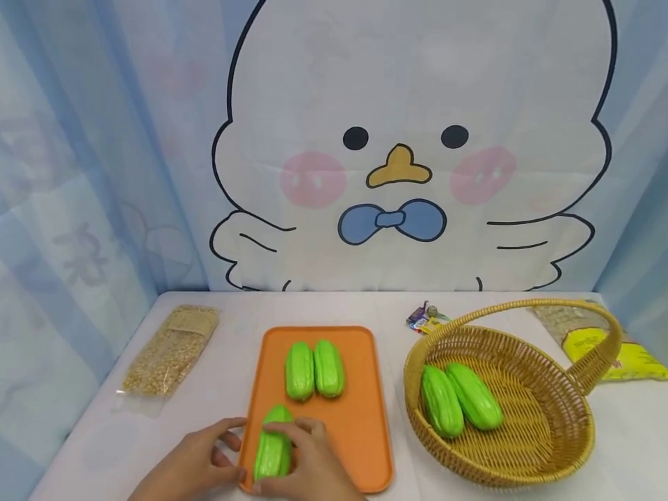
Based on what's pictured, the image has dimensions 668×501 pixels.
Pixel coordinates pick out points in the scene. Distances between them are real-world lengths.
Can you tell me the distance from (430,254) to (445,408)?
0.341m

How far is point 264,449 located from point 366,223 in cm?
45.1

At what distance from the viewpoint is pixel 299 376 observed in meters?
0.550

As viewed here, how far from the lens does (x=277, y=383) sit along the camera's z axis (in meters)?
0.572

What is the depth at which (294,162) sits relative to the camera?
0.571 meters

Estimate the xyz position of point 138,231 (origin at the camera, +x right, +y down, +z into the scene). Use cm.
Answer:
(-39.9, -4.3, 67.7)

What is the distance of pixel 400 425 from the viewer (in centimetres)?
52.4

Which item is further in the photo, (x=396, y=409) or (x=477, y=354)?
(x=477, y=354)

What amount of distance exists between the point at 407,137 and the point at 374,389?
18.75 inches

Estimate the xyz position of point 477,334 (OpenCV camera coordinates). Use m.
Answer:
(0.256, 0.166, 0.606)

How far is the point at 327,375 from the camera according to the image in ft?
1.808

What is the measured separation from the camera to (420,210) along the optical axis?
2.200 ft

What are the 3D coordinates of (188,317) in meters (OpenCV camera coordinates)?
(-0.294, 0.149, 0.670)

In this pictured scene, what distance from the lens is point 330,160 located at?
573mm

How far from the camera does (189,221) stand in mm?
649

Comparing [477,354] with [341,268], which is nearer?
[477,354]

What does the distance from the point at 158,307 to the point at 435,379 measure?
578 millimetres

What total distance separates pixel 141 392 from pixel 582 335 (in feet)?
2.570

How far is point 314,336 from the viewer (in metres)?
0.666

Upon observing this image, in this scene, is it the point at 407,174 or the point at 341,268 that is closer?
the point at 407,174

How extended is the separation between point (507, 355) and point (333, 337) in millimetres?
316
